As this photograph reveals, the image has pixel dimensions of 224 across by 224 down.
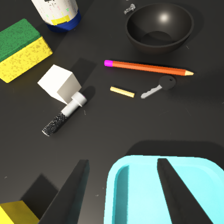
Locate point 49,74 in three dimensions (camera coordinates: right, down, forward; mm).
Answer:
(-81, -49, 201)

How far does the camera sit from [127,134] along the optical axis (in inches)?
7.15

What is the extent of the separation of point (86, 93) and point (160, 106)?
0.349 ft

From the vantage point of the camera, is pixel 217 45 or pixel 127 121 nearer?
pixel 127 121

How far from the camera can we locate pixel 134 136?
0.179m

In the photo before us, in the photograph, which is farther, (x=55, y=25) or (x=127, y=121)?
(x=55, y=25)

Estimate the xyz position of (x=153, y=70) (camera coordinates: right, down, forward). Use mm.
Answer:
(59, -58, 209)

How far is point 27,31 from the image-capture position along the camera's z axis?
0.238m

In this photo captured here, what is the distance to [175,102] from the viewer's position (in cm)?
18.8

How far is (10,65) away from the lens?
0.236 metres

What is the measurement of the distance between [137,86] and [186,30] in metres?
0.108

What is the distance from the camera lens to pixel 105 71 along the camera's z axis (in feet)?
0.754

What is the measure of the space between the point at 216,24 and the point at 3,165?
370 millimetres

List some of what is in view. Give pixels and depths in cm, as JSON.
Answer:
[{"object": "bolt", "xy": [65, 112], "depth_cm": 19.4}, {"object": "pencil", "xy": [148, 68], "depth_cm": 20.9}, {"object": "sponge", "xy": [13, 50], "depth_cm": 22.6}, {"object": "cube", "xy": [60, 84], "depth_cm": 19.0}, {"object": "key", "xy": [162, 84], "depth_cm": 19.8}]

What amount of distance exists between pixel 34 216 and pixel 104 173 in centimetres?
8.3

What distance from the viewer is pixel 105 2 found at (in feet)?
1.008

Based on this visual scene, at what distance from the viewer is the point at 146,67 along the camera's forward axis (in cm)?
21.0
